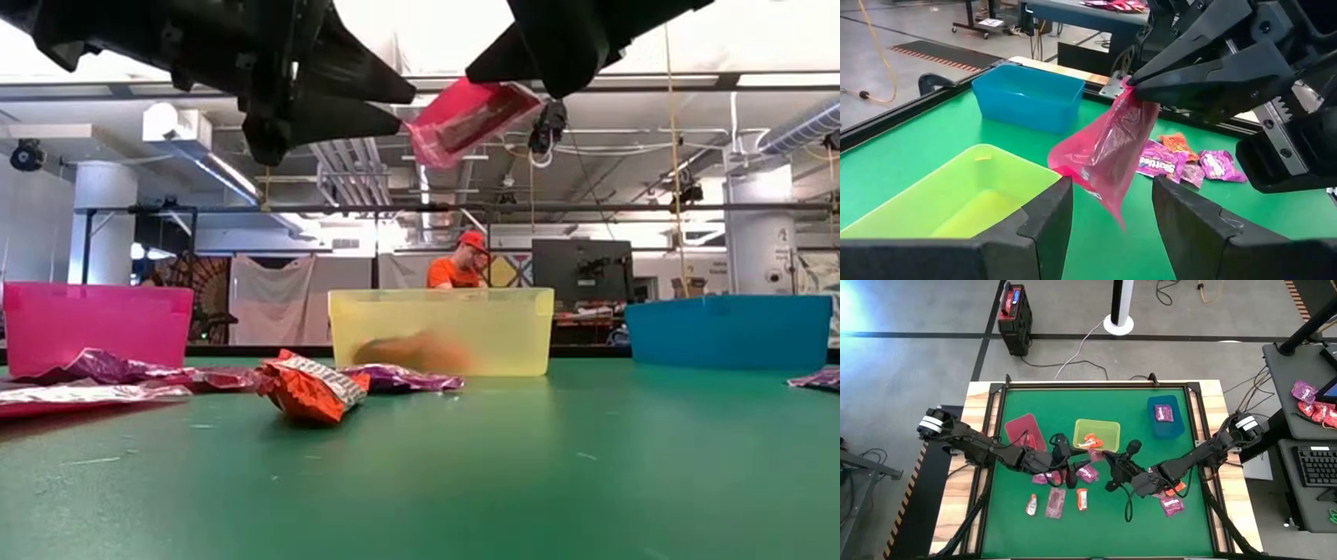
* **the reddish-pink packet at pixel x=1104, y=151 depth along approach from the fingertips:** 0.02 m.
